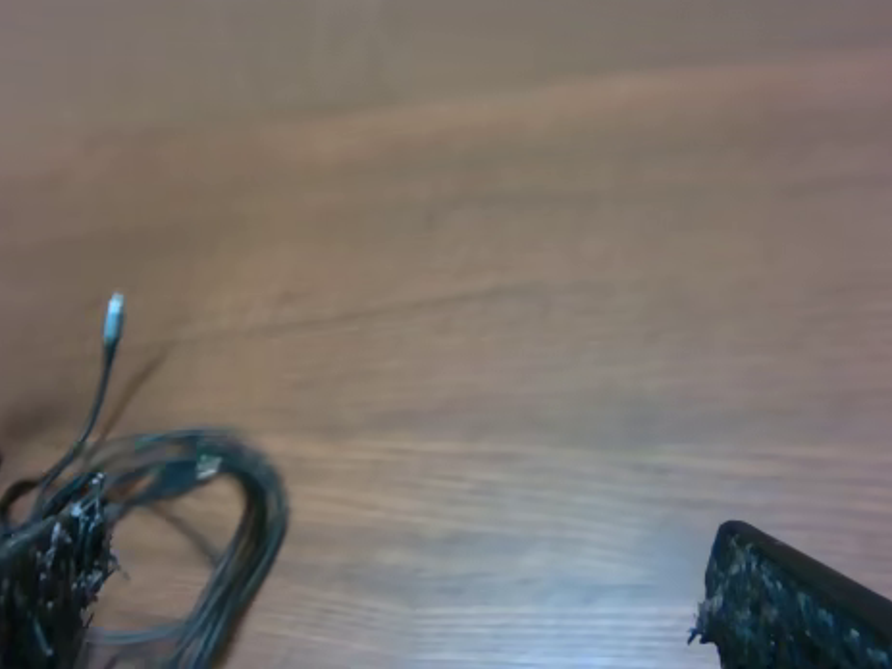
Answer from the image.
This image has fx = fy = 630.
To be in line with the coil @ (191, 509), the fingertips should slide 13.1 centimetres left.
The forward offset of the coil @ (191, 509) from the gripper's fingertips along the tool axis is 22.2 centimetres.
